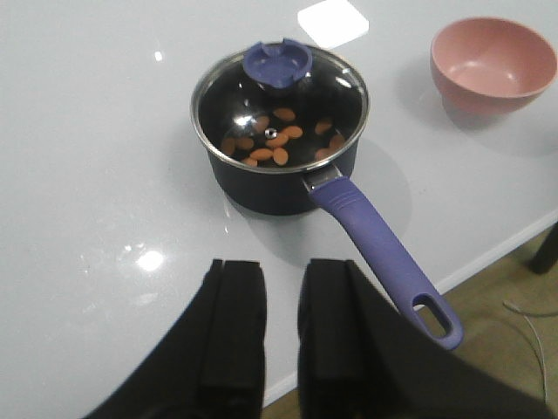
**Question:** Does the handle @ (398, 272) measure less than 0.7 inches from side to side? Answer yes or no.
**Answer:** No

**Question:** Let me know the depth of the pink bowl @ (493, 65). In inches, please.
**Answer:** About 20.7 inches

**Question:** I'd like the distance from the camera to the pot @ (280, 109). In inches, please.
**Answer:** About 20.3 inches

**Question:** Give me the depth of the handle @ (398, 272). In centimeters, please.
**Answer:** About 29.4 centimeters

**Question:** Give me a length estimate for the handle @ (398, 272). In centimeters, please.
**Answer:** About 16.0 centimeters

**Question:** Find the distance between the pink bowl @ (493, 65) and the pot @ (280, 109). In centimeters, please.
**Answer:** About 26.6 centimeters

